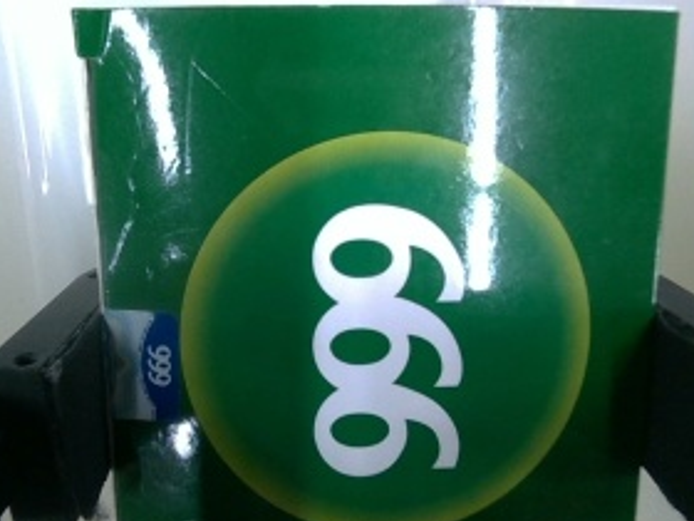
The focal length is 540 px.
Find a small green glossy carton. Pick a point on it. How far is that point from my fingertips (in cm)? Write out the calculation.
Where the fingertips would meet: pixel (361, 289), depth ≈ 11.2 cm
Small green glossy carton: pixel (380, 167), depth ≈ 7.3 cm
Forward = object depth - fingertip depth = 7.3 - 11.2 = -3.9 cm
Right of the fingertips ≈ -0.1 cm
Down from the fingertips ≈ -1.9 cm
Straight-line distance = sqrt(forward^2 + right^2 + down^2) = sqrt((-3.9)^2 + (-0.1)^2 + (-1.9)^2) = 4.3 cm
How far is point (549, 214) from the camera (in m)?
0.074
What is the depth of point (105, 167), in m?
0.073
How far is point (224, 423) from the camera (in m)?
0.077
